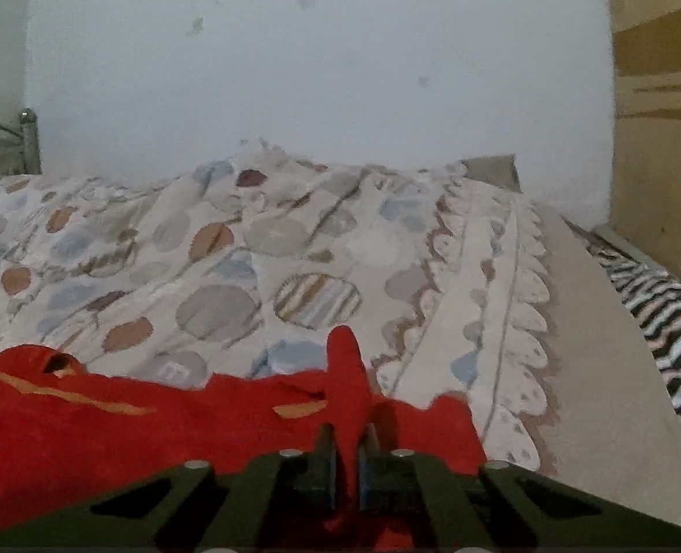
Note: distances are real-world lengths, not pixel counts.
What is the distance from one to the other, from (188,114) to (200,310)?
1283 millimetres

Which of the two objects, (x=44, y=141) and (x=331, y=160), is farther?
(x=44, y=141)

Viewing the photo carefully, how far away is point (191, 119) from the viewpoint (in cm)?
141.9

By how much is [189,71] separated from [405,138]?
79.5 centimetres

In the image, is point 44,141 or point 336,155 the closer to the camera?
point 336,155

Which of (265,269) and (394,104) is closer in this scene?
(265,269)

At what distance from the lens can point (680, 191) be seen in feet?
2.43

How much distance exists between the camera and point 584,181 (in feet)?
3.90

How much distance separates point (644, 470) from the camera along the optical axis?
0.611ft

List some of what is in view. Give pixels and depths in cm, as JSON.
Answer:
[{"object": "white wall", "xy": [314, 56], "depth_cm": 127.1}]

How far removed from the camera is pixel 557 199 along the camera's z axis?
122.8 cm

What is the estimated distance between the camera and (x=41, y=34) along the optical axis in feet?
4.64

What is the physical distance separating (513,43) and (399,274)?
1113 millimetres

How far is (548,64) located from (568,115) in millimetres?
171

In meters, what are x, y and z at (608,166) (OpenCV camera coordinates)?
(0.835, -0.375, 1.154)

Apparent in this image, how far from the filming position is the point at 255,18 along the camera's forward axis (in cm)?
126.4

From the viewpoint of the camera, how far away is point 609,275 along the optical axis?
1.883 feet

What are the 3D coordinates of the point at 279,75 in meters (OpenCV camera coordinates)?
(-0.198, -0.668, 1.312)
